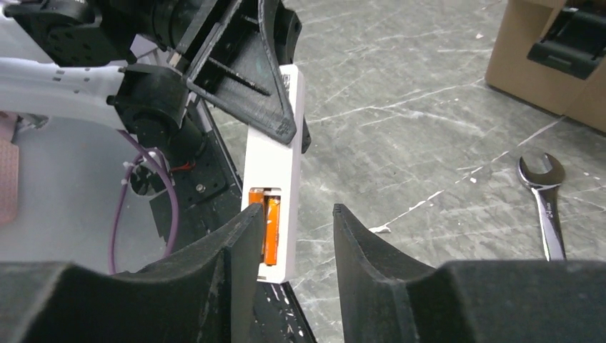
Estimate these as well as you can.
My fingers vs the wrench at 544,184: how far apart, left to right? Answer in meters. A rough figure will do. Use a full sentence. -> Measured sideways from the fingers, the position of the wrench at 544,184 is 0.28 m right.
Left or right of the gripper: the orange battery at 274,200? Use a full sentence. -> In this image, the orange battery at 274,200 sits on the gripper's left.
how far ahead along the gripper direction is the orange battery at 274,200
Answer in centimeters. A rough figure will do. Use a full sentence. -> For the fingertips to be even with the orange battery at 274,200, the arm must advance 4 cm.
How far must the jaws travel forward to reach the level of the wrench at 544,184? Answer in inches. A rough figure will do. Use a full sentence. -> The along-axis distance from the fingertips to the wrench at 544,184 works out to 5 in.
